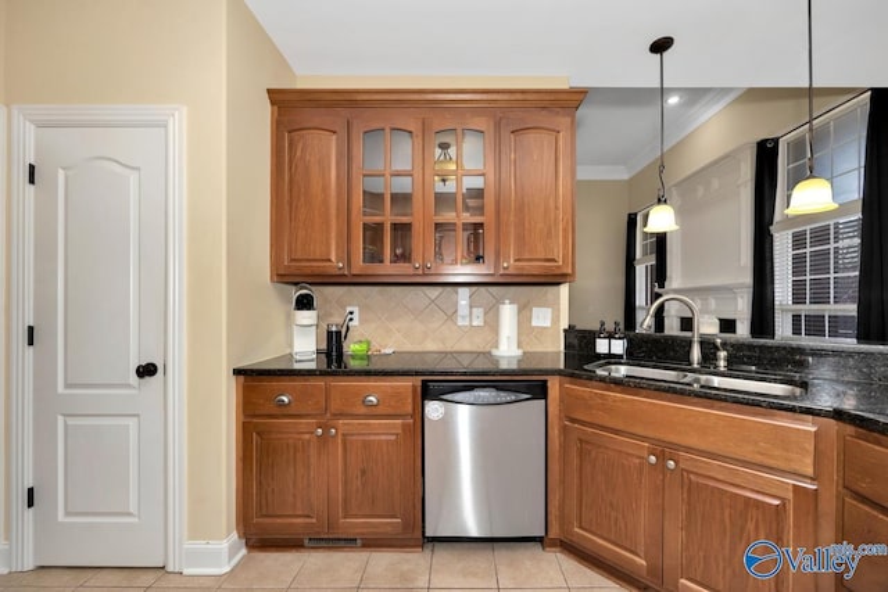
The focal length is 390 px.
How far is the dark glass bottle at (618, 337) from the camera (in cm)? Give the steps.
Endpoints: (618, 321), (618, 357)
True size ≈ 21.1 cm
Size in the image = 357 - 321 = 36 px
Distance from the camera = focal length · true size / size in the image = 390 · 21.1 / 36 = 228.6 cm
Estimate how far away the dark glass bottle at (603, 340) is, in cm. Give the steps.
Endpoints: (602, 320), (602, 355)
True size ≈ 20.9 cm
Size in the image = 355 - 320 = 35 px
Distance from the camera = focal length · true size / size in the image = 390 · 20.9 / 35 = 232.9 cm
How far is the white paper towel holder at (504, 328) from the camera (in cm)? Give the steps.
Endpoints: (507, 299), (507, 357)
True size ≈ 35.5 cm
Size in the image = 357 - 299 = 58 px
Distance from the camera = focal length · true size / size in the image = 390 · 35.5 / 58 = 238.7 cm
